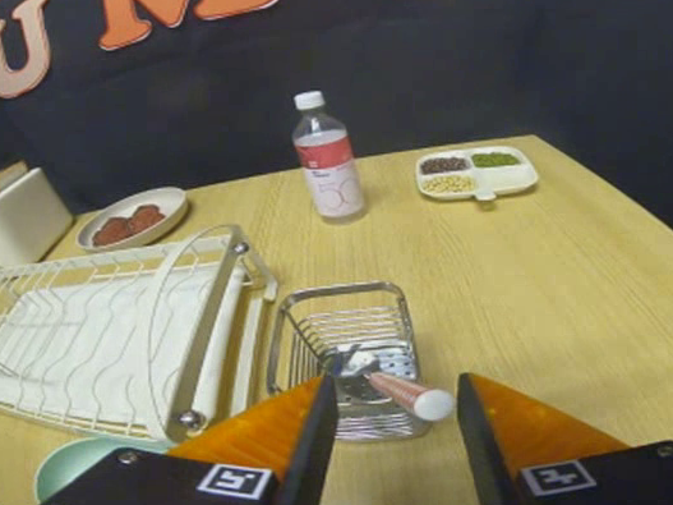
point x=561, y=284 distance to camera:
33 cm
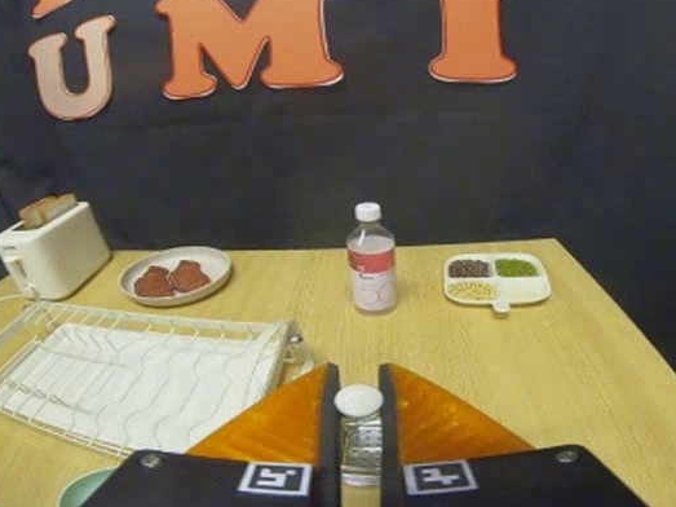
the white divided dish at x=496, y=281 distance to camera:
58 cm
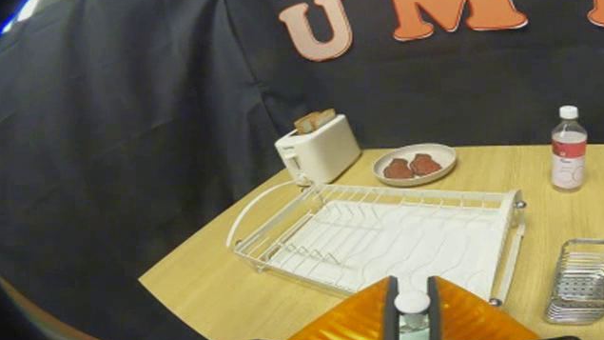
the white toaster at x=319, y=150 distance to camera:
74 cm
